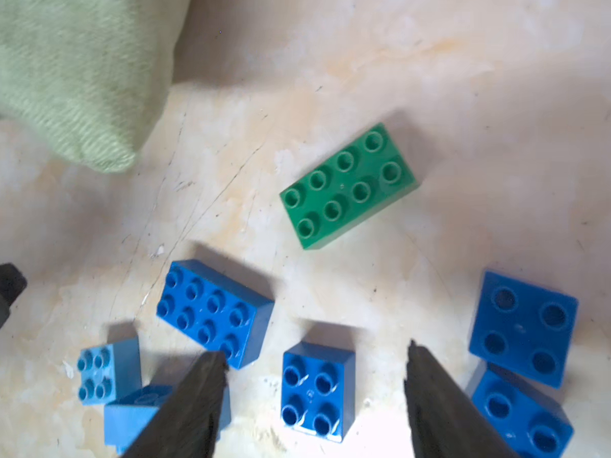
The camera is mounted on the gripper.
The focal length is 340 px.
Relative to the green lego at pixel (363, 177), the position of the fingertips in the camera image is lower.
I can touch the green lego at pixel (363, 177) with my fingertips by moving 2.5 cm to the right, 1.7 cm up and 8.6 cm forward.
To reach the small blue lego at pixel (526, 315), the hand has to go right.
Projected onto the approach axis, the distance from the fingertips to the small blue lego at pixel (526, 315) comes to 3.3 cm.
